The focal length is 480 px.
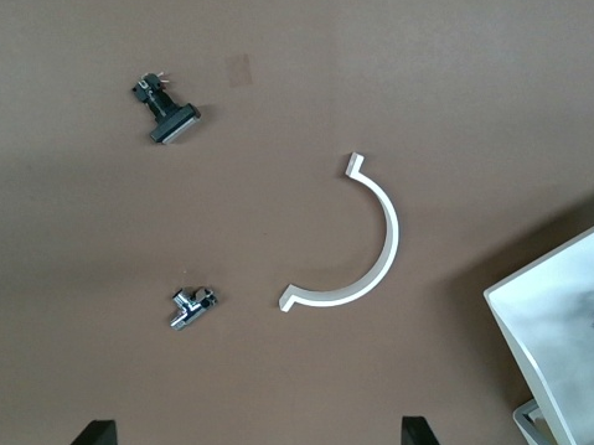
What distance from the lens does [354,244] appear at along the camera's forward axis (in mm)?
562

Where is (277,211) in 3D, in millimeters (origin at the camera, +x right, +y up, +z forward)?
(-22, 12, 541)

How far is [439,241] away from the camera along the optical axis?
574 millimetres

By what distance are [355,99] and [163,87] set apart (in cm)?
20.0

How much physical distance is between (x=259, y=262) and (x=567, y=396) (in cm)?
39.2

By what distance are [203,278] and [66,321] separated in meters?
0.166

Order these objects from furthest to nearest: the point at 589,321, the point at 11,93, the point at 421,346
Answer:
the point at 421,346 > the point at 589,321 > the point at 11,93

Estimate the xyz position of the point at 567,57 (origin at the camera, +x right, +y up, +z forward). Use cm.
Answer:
(29.8, 18.2, 53.9)

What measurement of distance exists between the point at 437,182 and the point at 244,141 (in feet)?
0.733

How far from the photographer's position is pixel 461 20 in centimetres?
51.5

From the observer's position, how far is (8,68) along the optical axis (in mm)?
473

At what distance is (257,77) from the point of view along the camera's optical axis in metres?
0.504

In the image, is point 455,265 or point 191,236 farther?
point 455,265

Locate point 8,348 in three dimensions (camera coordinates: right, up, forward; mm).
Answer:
(-334, -146, 541)

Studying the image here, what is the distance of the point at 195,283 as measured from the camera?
550mm

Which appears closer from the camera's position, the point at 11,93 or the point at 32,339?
the point at 11,93

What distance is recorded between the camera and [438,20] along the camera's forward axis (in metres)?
0.512

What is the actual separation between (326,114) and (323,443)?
16.65 inches

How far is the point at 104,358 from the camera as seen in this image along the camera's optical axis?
55.8 centimetres

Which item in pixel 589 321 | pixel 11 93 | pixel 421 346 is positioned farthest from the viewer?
pixel 421 346

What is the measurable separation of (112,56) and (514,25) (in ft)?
1.377

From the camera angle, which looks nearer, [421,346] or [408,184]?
[408,184]

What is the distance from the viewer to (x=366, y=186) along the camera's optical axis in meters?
0.546
